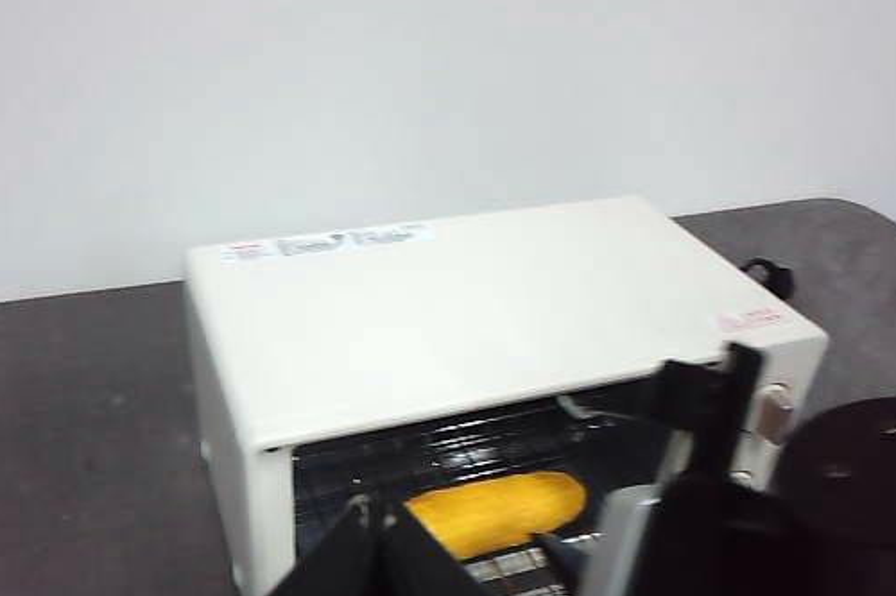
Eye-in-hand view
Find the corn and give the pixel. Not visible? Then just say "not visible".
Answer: (493,514)
